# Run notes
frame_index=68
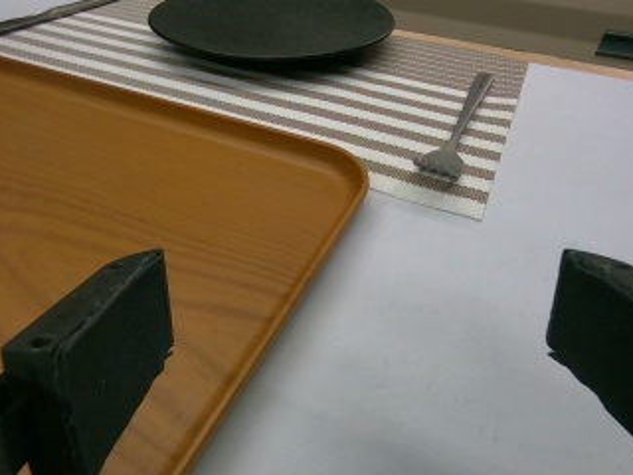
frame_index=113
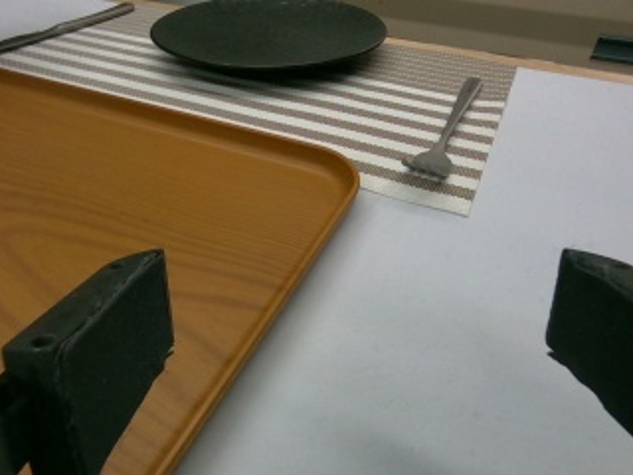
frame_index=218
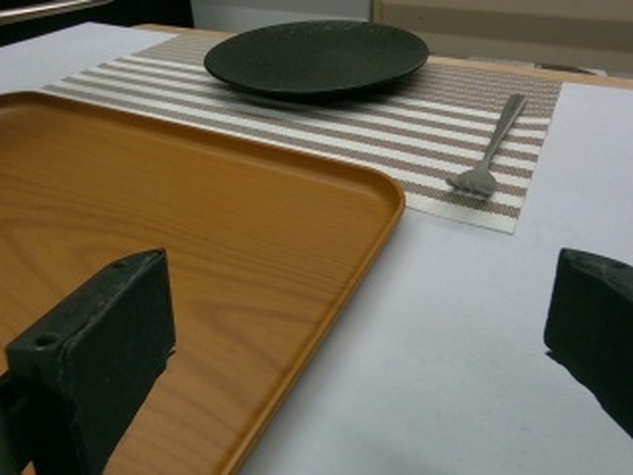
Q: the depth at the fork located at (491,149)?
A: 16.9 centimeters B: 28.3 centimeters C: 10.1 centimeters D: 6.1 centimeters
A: B
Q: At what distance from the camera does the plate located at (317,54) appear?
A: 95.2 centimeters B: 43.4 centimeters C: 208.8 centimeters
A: B
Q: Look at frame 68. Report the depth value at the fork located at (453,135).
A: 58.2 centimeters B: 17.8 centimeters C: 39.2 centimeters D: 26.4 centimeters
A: D
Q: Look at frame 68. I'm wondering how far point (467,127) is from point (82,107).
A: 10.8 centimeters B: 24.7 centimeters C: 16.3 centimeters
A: B
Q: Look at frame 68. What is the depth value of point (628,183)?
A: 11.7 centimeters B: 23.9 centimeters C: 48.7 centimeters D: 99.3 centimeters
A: B
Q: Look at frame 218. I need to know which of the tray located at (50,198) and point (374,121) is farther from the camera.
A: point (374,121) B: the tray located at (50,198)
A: A
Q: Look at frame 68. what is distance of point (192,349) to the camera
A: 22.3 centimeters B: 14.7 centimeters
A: B
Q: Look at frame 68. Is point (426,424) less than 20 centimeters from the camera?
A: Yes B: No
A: A
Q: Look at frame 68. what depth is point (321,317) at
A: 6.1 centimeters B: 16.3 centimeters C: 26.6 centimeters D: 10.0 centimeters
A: B
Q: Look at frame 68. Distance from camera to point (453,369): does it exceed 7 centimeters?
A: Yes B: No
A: A
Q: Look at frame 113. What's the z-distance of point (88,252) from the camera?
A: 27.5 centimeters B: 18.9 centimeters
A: B
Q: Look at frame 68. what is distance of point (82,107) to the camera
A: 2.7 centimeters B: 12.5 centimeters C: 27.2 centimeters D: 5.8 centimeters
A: C
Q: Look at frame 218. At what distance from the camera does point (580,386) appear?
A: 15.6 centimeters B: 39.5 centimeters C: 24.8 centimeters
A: A
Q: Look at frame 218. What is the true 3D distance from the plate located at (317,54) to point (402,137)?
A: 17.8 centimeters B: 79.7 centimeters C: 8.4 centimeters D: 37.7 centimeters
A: A
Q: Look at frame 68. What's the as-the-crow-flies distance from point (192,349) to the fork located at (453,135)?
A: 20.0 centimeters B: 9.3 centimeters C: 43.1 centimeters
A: A
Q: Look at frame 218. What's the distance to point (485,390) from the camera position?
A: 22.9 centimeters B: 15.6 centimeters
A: B
